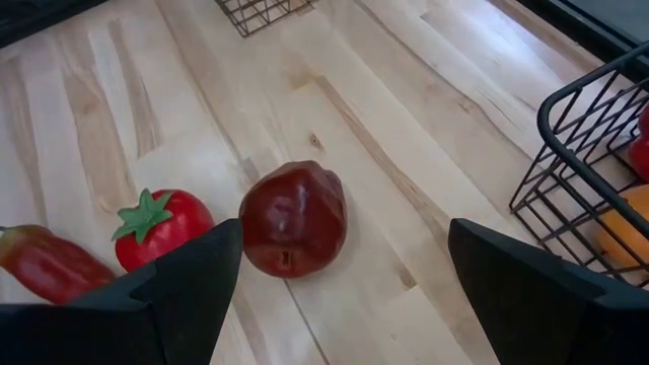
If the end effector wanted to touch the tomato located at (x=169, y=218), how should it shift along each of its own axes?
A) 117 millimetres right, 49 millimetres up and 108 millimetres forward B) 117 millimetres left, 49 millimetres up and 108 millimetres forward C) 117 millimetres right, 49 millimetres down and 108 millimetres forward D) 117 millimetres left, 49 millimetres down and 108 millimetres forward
D) 117 millimetres left, 49 millimetres down and 108 millimetres forward

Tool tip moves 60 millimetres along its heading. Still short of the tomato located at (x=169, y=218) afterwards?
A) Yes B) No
A) Yes

